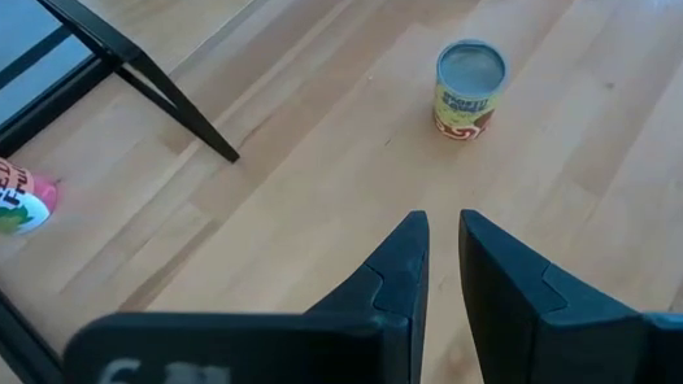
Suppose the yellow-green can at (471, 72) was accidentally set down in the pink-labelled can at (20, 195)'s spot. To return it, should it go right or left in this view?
Right

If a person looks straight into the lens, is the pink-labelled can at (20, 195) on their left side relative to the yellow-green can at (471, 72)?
No

